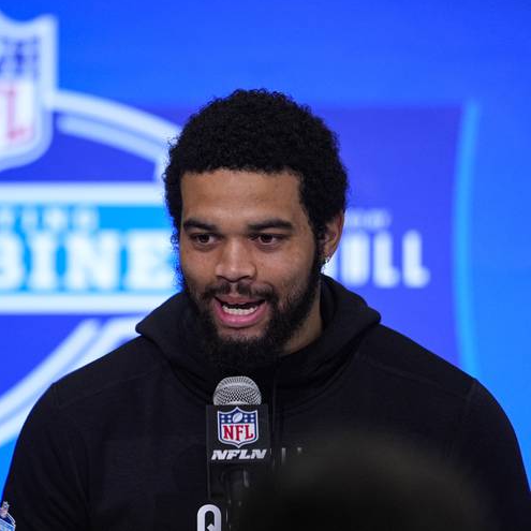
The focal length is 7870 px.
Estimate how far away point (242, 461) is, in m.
7.585
